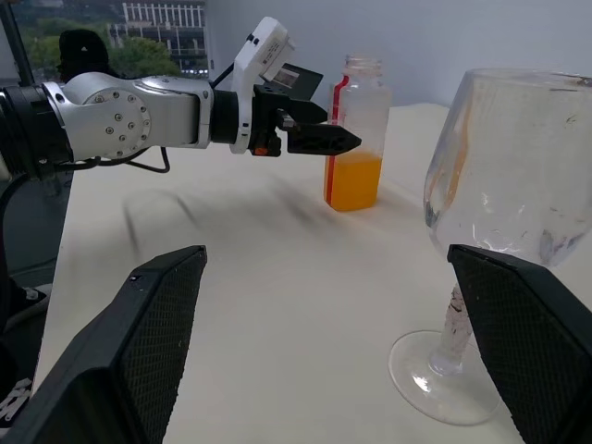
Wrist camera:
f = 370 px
If I'm looking through this camera, how far away is the point at (284, 276) in centimeters? Number only.
=> 31
Say the depth of the point at (366, 303). Give it in centimeters. Number only.
=> 28
Can you measure the point at (284, 276) to the point at (366, 303) in centimeters? Number only.
=> 7
distance from camera to the point at (313, 140) in centimeters? Number only.
=> 35
Depth estimate for the point at (504, 104), please. Give it in centimeters. Number only.
=> 14
